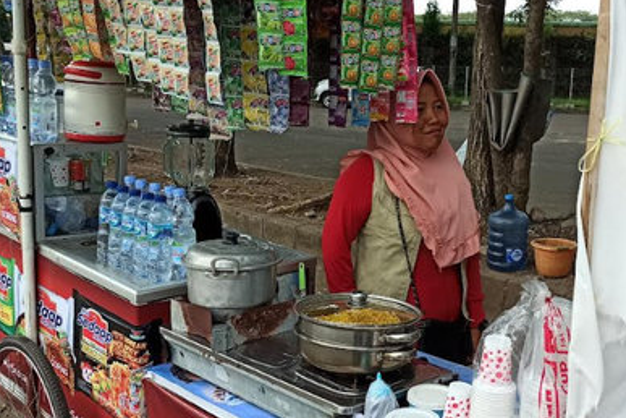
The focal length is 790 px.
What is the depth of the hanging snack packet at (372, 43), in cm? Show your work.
Edges: (372, 28), (370, 58)
Actual size ~ 9.9 cm
Apparent size = sqrt((372 - 370)**2 + (58 - 28)**2) = 30 px
Depth = focal length * actual size / apparent size = 790 * 9.9 / 30 = 260.7 cm
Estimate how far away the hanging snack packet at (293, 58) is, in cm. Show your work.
Edges: (296, 36), (296, 76)
Actual size ~ 12.1 cm
Apparent size = 76 - 36 = 40 px
Depth = focal length * actual size / apparent size = 790 * 12.1 / 40 = 239.0 cm
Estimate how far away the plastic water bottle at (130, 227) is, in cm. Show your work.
Edges: (137, 178), (124, 272)
Actual size ~ 34.9 cm
Apparent size = sqrt((137 - 124)**2 + (272 - 178)**2) = 95 px
Depth = focal length * actual size / apparent size = 790 * 34.9 / 95 = 290.2 cm
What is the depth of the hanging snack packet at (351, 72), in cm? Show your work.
Edges: (350, 53), (349, 87)
Actual size ~ 11.0 cm
Apparent size = sqrt((350 - 349)**2 + (87 - 53)**2) = 34 px
Depth = focal length * actual size / apparent size = 790 * 11.0 / 34 = 255.6 cm
